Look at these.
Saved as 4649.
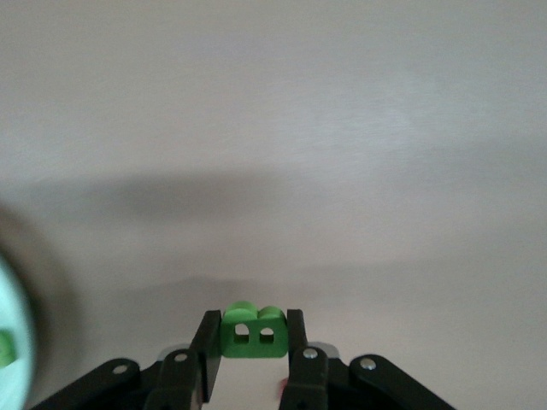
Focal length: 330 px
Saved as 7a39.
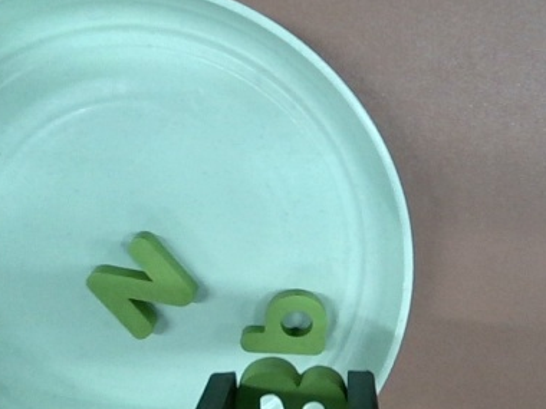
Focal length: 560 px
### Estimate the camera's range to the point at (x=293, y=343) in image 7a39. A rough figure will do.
21 cm

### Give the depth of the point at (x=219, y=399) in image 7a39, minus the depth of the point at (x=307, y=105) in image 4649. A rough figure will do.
-6 cm

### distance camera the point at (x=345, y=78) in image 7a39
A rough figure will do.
21 cm

